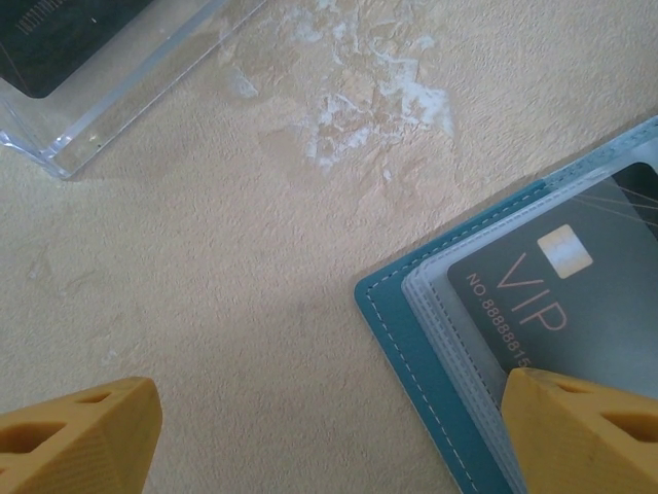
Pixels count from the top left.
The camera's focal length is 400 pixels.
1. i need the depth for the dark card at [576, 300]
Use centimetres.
9.4 centimetres
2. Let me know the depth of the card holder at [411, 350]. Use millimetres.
104 millimetres
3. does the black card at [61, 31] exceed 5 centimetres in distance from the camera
Yes
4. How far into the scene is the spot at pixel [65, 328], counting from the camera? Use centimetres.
11.9 centimetres
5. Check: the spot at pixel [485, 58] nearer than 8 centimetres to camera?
No
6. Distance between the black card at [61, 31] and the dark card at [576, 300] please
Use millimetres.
149 millimetres
